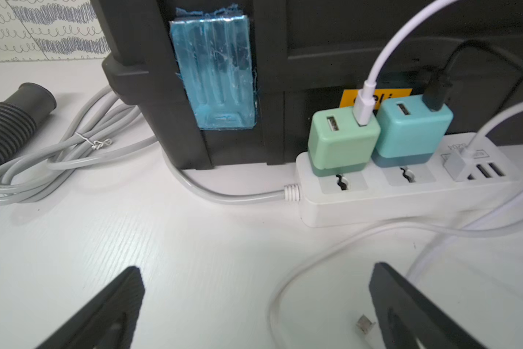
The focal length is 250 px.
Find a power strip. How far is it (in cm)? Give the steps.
Position in the image: (373, 194)
Edge pixels: (300, 190), (515, 166)
Size in pixels = √((515 - 300)² + (190 - 166)²) = 216 px
Real size ≈ 16.2 cm
Distance = focal length · real size / size in pixels = 250 · 16.2 / 216 = 18.8 cm
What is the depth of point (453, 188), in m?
0.18
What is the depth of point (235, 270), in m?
0.18
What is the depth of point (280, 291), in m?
0.17
